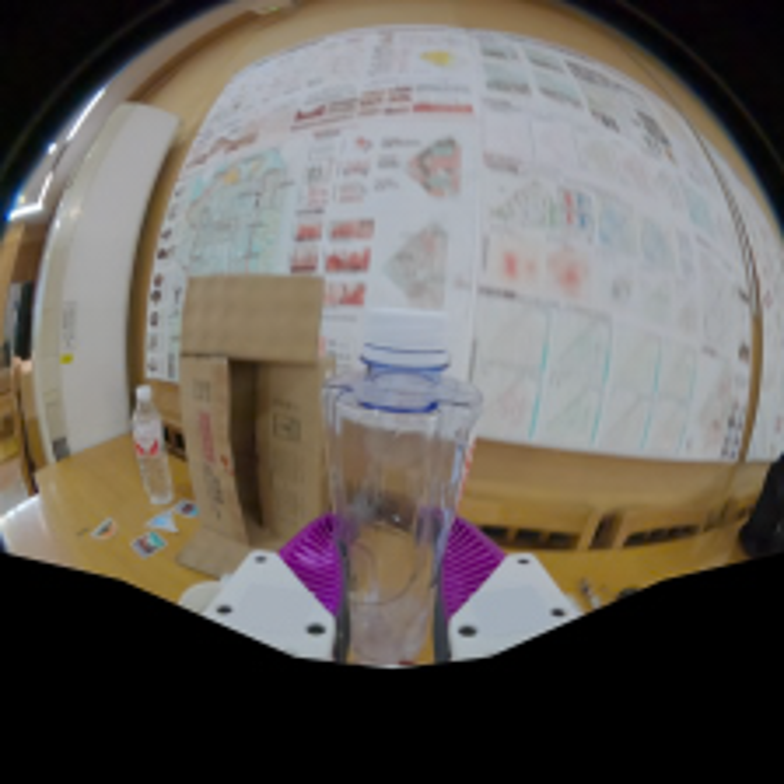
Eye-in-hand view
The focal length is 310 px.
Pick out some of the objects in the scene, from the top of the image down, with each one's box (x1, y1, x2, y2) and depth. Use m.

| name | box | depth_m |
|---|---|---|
| brown cardboard box | [178, 276, 332, 578] | 0.407 |
| clear plastic bottle | [133, 385, 172, 504] | 0.405 |
| small picture card | [175, 500, 200, 518] | 0.452 |
| small picture card | [147, 514, 178, 532] | 0.391 |

